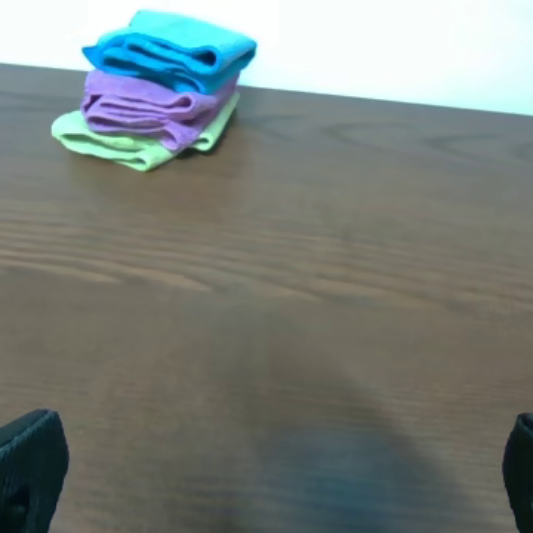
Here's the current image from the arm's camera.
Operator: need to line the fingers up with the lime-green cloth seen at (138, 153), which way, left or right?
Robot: left
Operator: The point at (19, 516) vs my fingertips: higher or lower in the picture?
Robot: lower
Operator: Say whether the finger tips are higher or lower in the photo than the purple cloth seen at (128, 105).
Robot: lower
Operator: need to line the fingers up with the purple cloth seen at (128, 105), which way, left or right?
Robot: left
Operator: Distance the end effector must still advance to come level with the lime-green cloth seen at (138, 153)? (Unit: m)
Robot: approx. 0.349 meters
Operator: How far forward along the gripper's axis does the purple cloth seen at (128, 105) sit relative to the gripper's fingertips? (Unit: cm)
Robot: approx. 35.8 centimeters
